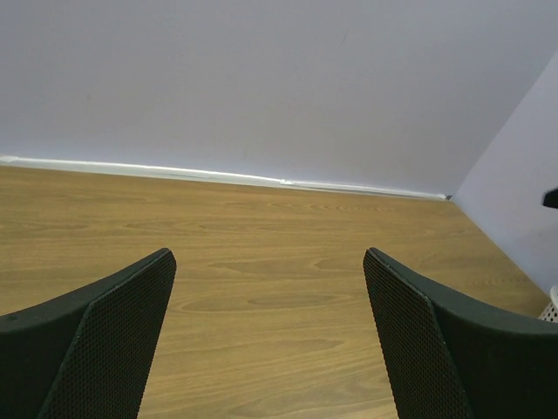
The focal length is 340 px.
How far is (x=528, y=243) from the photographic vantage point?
0.848 metres

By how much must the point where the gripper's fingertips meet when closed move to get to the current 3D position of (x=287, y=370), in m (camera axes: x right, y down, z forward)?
(0.013, 0.187, 0.293)

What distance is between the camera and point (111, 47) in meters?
0.546

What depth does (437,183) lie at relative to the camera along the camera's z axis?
99.0 centimetres

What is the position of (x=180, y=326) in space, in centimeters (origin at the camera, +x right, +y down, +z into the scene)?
(-13.3, 14.7, 44.5)

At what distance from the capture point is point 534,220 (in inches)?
33.02

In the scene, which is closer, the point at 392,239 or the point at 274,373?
the point at 274,373

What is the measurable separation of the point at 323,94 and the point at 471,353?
2.291 feet

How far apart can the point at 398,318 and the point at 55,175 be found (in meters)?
0.658

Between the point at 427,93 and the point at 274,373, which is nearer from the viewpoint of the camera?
the point at 274,373

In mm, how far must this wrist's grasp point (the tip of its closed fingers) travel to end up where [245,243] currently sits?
461

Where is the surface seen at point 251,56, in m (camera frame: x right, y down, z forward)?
(-0.055, -0.287, 0.617)

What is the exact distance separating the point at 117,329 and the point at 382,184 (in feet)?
2.940

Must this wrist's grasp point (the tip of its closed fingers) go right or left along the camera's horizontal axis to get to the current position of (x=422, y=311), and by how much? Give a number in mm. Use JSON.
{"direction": "right", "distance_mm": 43}

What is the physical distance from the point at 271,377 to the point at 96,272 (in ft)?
0.909

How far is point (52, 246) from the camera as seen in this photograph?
1.576ft

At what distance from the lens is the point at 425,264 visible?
71.9 centimetres

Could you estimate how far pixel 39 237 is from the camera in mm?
484

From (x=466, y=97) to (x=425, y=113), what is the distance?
0.110 meters

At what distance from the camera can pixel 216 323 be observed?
0.465 meters

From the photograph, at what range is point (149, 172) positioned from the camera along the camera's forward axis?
0.688m

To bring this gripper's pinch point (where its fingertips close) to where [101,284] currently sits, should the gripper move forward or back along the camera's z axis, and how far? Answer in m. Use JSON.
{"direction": "back", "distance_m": 0.048}

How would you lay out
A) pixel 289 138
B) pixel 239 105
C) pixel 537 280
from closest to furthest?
1. pixel 239 105
2. pixel 289 138
3. pixel 537 280

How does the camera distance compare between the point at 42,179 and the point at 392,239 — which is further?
the point at 392,239

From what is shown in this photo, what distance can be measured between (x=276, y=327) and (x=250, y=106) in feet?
1.397

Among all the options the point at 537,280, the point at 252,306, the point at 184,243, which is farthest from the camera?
the point at 537,280

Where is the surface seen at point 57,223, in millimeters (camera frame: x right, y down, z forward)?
(-342, 13, 514)
